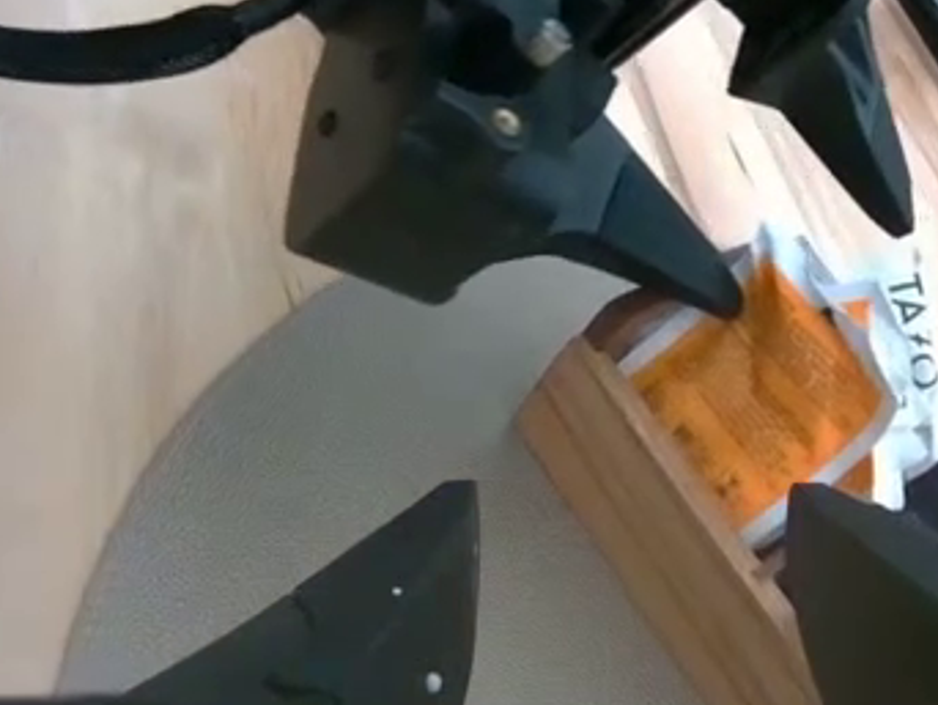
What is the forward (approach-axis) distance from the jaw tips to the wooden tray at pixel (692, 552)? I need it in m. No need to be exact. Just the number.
0.12
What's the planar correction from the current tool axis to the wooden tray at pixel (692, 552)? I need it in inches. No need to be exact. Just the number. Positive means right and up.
[1, -3]
